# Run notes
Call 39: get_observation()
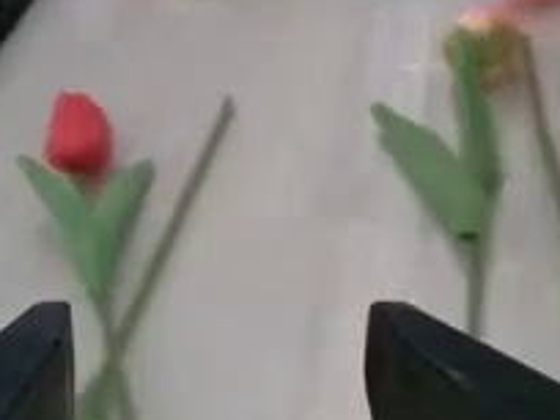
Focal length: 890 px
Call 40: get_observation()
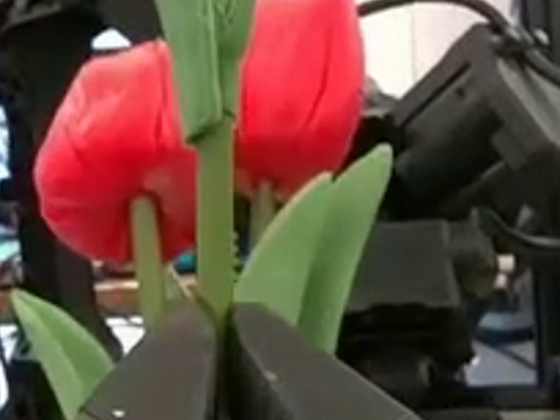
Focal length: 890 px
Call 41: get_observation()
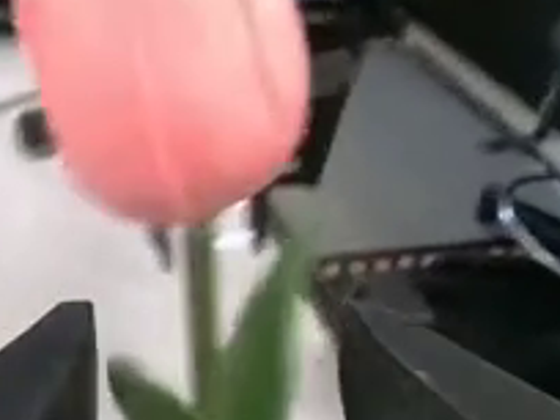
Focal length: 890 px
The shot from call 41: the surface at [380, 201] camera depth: 2.21m
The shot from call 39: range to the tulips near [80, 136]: 0.43m
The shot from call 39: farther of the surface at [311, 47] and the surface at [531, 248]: the surface at [311, 47]
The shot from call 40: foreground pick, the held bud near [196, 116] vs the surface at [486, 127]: the held bud near [196, 116]
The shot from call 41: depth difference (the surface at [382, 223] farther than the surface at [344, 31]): 1.21m
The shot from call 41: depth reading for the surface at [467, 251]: 2.07m
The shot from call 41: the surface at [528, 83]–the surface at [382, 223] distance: 0.84m
